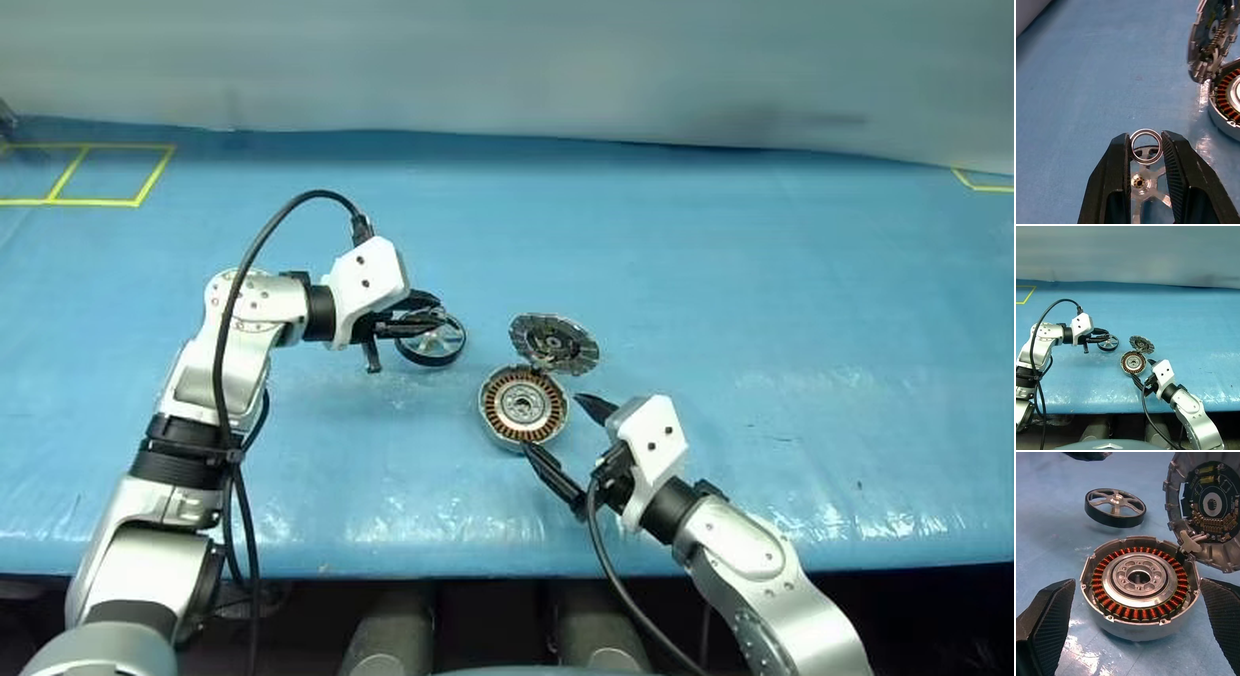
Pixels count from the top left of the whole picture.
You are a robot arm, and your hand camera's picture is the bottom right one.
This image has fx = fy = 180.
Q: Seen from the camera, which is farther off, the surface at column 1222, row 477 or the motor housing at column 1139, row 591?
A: The motor housing at column 1139, row 591.
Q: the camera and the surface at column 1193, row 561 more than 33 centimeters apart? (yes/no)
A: No.
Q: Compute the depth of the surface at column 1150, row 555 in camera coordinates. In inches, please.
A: Approx. 7.0 inches.
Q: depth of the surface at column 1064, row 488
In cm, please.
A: Approx. 36.4 centimeters.
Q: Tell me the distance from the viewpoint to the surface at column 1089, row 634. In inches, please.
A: Approx. 6.0 inches.
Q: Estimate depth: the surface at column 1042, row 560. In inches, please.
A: Approx. 8.5 inches.
